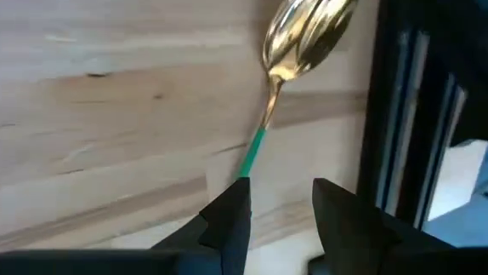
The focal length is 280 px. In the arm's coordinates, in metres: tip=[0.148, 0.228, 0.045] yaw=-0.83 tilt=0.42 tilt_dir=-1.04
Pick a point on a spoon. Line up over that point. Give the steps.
Spoon: at (312, 18)
Where the gripper would land: (232, 130)
Error right in the picture ≈ 0.041 m
Error up in the picture ≈ 0.061 m
Picture right, in the arm's axes = (cos(yaw), sin(yaw)) = (cos(-0.83), sin(-0.83)) = (0.675, -0.738)
Picture up, in the arm's axes = (-sin(yaw), cos(yaw)) = (0.738, 0.675)
Move = error right · picture right + error up · picture up = 0.041 · (0.675, -0.738) + 0.061 · (0.738, 0.675) = (0.073, 0.011) m
Target = tip + move = (0.148, 0.228) + (0.073, 0.011) = (0.221, 0.239) m
Length of the move = √(0.073² + 0.011²) = 0.074 m
Lined up already (within 0.02 m)? 0.074 ≥ 0.02, so no
